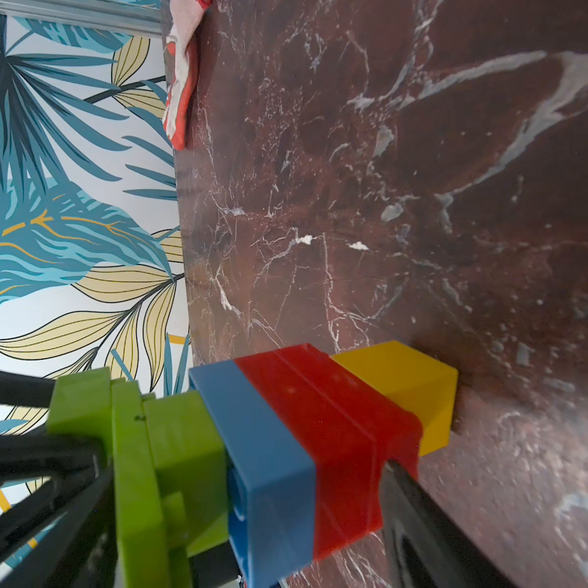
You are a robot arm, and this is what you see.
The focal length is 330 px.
<question>Could the gripper sweep through the whole left half of the photo and hit the lime-green brick at (188, 454)? Answer in JSON.</question>
<answer>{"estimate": "yes"}</answer>
<question>If the robot grabbed the red lego brick at (335, 442) when it meant to grab the lime-green brick at (188, 454), did it err to the left or right? Answer in JSON.</question>
<answer>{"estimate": "right"}</answer>
